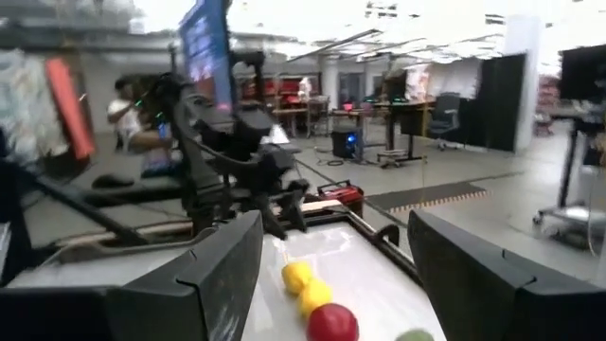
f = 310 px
Q1. How big is the depth gap between pixel (51, 111) and pixel (413, 246) (centimetres)?
A1. 353 cm

Q2. When you look at this photo, can you tell me which of the two, pixel (466, 18) or pixel (247, 216), is positioned farther away from the camera that took it?
A2. pixel (466, 18)

Q3. How far does pixel (512, 124) lie from the point of view of this shot (centimetres)?
A3. 502 cm

Q4. Estimate the distance from the camera to pixel (336, 242). Use centimetres.
A4. 75 cm

Q5. How far into the scene is pixel (322, 31), counting from the camera (centimetres)?
A5. 521 cm

